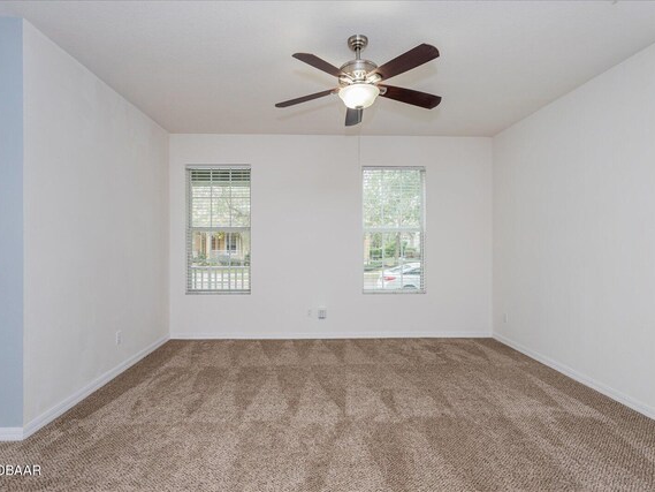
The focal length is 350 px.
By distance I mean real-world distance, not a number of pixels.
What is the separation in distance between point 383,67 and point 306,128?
227 cm

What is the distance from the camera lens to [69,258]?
8.38ft

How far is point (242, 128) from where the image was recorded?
4.19 m

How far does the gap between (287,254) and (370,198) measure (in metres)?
1.32

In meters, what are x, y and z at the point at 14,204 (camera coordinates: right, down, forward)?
(-1.94, -0.26, 2.10)

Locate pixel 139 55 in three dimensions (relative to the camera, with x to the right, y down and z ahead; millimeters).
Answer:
(-1406, -1422, 2562)

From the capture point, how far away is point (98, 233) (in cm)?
293

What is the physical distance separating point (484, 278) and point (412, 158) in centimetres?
185

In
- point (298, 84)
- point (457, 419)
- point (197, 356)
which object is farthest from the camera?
point (197, 356)

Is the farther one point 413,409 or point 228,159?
point 228,159

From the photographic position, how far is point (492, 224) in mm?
4670

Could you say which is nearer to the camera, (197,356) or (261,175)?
(197,356)

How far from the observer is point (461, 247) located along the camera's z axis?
15.3 ft

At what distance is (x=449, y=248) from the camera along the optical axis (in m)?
4.63

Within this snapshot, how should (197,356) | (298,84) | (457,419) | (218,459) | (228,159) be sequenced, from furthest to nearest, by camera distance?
(228,159) → (197,356) → (298,84) → (457,419) → (218,459)

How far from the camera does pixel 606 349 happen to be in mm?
2893

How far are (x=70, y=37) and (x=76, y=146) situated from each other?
0.75 m

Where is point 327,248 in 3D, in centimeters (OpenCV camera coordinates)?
(0, 3, 453)

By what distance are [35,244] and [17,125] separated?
75 centimetres

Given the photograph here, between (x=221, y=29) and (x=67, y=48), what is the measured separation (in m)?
1.21

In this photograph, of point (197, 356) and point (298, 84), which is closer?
point (298, 84)

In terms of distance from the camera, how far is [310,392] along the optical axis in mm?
2864

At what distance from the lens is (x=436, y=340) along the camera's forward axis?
4.44 m
